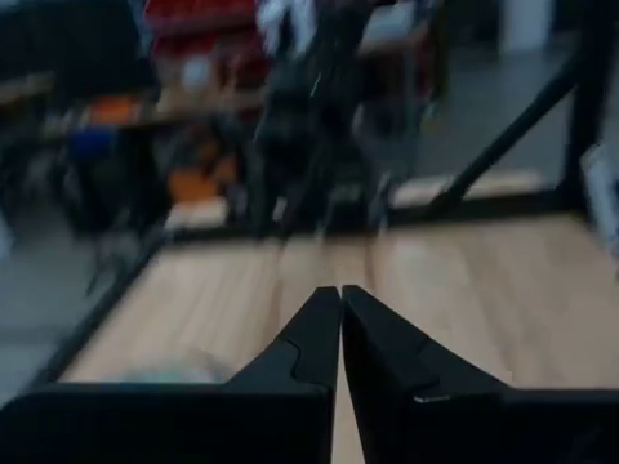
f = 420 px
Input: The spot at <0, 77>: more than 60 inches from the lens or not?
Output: yes
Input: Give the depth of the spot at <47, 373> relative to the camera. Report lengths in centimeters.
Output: About 52.9 centimeters from the camera.
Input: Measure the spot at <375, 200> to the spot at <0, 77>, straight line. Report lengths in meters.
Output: That's roughly 4.194 meters.
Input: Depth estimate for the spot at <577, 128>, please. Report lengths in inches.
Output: The depth is 25.3 inches.
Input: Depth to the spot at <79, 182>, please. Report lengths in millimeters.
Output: Around 3077 millimeters.
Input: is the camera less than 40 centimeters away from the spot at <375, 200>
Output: no
